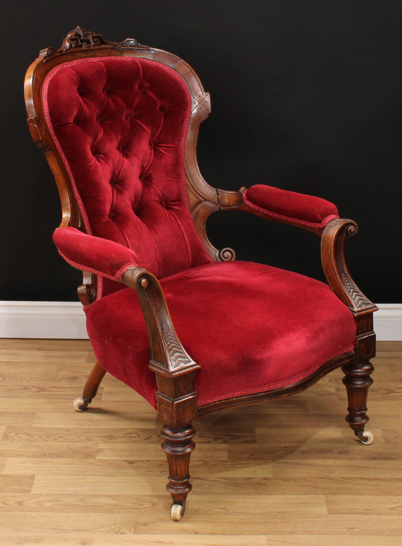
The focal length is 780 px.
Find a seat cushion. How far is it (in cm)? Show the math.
Pixel: (227, 329)
Edges: (90, 336), (354, 322)
Size in pixels = sqrt((354 - 90)**2 + (336 - 322)**2) = 264 px
Physical size ~ 64.5 cm
Distance from the camera = focal length * physical size / size in pixels = 780 * 64.5 / 264 = 190.6 cm
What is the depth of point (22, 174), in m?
2.676
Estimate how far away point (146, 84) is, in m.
2.229
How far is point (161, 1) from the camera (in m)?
2.500
